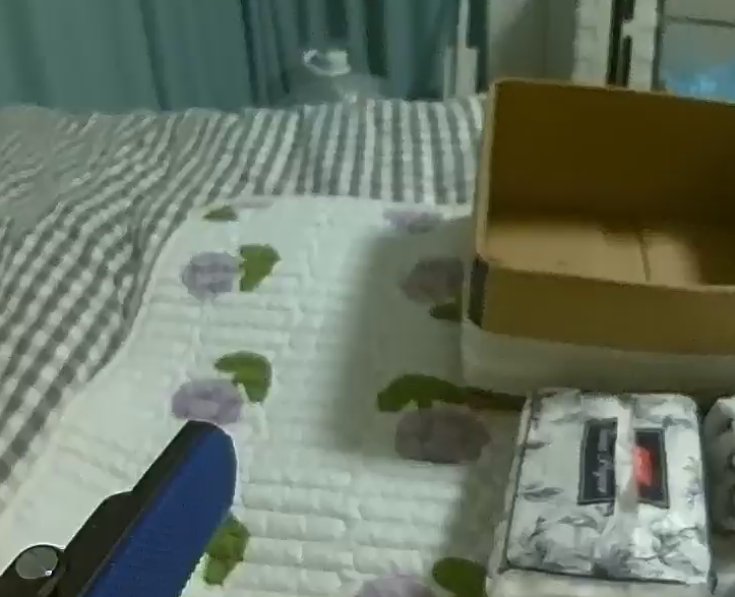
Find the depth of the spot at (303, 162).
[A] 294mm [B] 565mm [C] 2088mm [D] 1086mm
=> B
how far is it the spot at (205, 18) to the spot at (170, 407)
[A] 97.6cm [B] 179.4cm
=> B
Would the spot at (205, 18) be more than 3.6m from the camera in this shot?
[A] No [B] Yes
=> A
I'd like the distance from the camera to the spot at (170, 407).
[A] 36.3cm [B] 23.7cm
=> A
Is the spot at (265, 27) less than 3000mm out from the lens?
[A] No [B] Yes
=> B
